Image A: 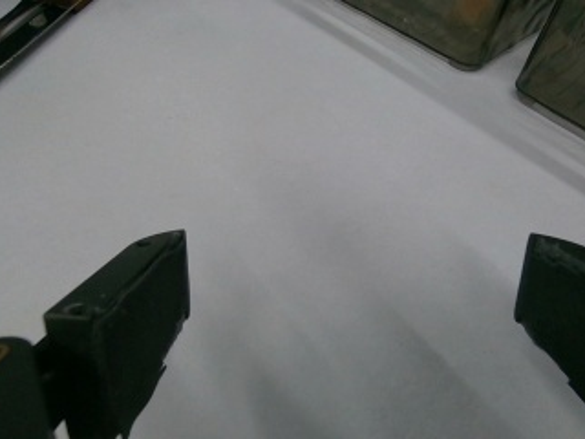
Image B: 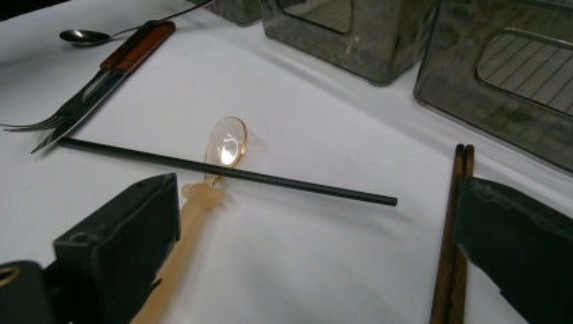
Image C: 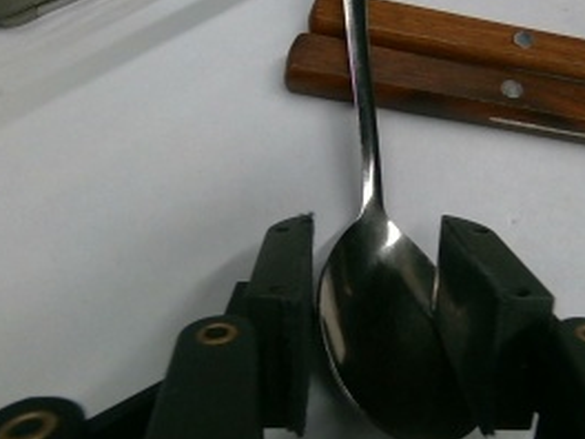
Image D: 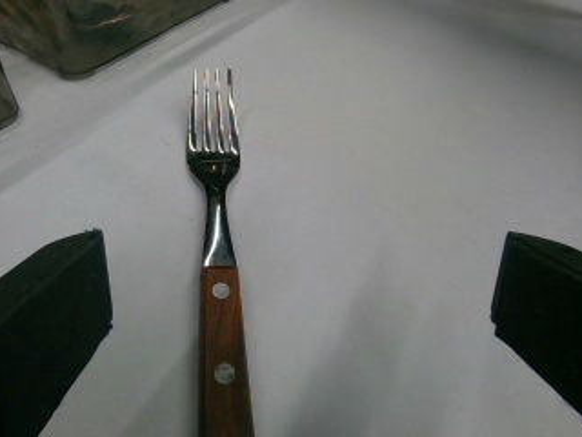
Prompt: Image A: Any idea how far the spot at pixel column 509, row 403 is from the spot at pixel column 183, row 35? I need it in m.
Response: 0.231 m.

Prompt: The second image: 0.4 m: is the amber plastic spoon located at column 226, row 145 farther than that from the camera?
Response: No.

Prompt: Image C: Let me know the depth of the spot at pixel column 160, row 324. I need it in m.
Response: 0.112 m.

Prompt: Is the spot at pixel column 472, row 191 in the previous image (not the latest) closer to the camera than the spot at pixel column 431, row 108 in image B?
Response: Yes.

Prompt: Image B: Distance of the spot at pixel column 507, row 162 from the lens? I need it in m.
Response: 0.167 m.

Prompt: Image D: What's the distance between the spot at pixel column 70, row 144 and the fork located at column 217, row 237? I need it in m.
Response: 0.084 m.

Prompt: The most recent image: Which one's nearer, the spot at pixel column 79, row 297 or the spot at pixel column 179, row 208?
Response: The spot at pixel column 79, row 297.

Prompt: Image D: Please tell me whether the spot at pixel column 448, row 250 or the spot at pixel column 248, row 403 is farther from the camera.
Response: The spot at pixel column 448, row 250.

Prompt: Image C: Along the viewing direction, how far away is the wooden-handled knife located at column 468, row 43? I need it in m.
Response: 0.134 m.

